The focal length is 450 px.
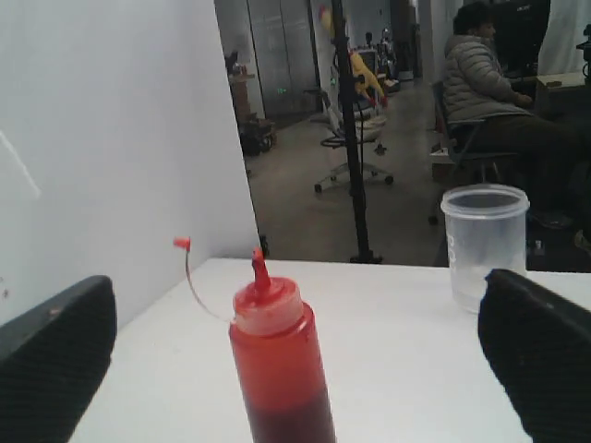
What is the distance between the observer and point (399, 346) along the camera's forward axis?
551 mm

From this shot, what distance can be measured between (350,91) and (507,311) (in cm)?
137.0

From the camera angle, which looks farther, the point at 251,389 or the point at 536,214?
the point at 536,214

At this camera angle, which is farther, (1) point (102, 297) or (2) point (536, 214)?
(2) point (536, 214)

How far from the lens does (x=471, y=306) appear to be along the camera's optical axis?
59.3 cm

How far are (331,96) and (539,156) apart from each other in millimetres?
1751

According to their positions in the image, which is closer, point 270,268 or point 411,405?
point 411,405

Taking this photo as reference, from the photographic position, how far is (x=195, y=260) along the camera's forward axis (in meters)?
0.857

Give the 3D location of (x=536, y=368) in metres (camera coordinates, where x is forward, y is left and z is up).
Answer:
(0.088, -0.047, -0.032)

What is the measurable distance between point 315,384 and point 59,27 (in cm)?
50.7

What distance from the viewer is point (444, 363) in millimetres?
512

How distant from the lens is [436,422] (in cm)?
43.6

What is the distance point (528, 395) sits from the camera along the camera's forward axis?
91mm

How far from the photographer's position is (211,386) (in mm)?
536

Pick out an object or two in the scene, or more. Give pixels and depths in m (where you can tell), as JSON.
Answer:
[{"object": "clear plastic cup", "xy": [485, 242]}, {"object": "bottle", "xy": [279, 365], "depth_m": 0.336}]

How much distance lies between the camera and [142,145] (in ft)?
2.337

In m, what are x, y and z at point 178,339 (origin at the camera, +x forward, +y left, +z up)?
(0.642, 0.162, -0.194)

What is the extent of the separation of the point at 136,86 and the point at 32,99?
0.175m
